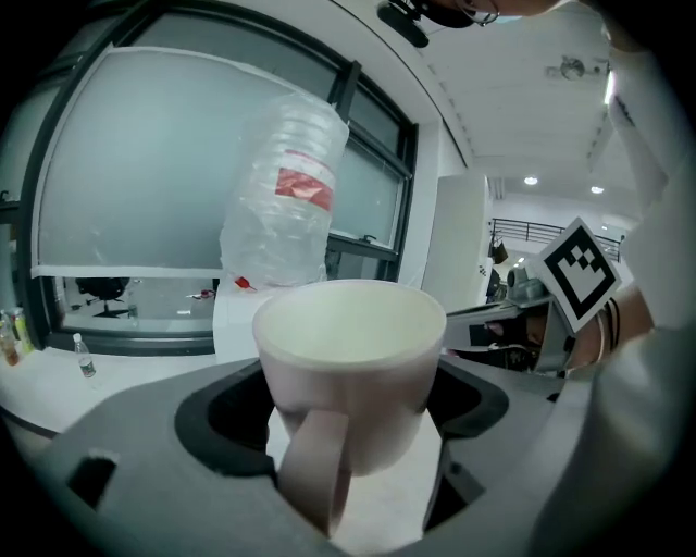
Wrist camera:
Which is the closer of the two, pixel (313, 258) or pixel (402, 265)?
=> Pixel (313, 258)
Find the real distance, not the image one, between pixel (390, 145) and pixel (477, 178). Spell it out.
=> Eighty-six centimetres
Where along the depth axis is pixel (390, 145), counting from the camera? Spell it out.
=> One hundred thirty centimetres
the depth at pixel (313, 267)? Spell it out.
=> Forty centimetres
